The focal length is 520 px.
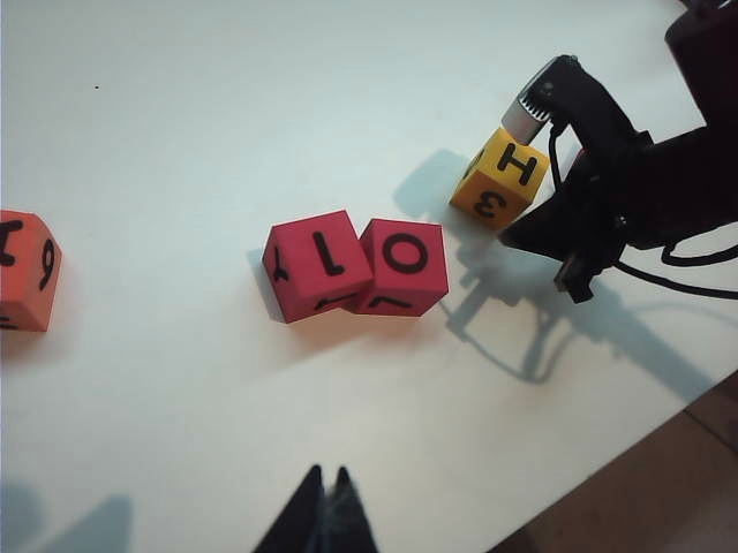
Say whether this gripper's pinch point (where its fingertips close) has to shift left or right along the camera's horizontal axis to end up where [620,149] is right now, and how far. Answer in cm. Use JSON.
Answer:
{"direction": "right", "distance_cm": 15.0}

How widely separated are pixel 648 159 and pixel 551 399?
185 millimetres

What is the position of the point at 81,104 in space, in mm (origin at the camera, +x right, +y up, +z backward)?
(-207, 121, -366)

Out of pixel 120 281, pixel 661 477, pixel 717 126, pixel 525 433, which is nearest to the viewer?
pixel 717 126

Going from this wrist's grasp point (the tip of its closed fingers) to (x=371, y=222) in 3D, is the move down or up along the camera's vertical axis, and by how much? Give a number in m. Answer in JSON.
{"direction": "up", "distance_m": 0.074}

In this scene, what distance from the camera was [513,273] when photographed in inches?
16.69

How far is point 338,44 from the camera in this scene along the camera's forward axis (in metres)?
0.46

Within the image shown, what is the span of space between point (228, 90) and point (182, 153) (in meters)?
0.07

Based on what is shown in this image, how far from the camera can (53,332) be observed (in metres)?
0.31

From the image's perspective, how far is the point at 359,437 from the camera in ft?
1.10

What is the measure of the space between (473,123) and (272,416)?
310mm

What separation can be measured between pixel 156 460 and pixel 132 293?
0.10m

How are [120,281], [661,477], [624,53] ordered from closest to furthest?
[120,281] < [624,53] < [661,477]

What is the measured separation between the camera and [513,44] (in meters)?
0.53

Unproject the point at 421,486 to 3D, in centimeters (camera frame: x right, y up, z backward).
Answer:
(2.7, -13.4, -33.6)

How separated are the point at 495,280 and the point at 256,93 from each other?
240mm

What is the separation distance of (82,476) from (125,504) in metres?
0.03

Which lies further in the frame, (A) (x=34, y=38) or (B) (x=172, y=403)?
(A) (x=34, y=38)

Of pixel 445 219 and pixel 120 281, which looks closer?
pixel 120 281

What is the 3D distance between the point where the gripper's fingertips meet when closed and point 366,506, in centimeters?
24.8

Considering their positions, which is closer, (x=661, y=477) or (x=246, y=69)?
(x=246, y=69)

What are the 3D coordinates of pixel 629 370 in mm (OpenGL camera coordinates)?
(200, -74, -421)

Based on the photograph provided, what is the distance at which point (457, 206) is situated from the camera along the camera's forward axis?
1.414 ft

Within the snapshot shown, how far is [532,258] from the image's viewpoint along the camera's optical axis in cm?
43.5

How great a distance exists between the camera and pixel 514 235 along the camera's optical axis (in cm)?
38.7

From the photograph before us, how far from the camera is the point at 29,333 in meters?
0.30

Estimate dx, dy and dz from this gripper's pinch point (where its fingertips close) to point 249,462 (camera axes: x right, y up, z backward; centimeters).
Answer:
(-6.7, -7.1, -21.6)
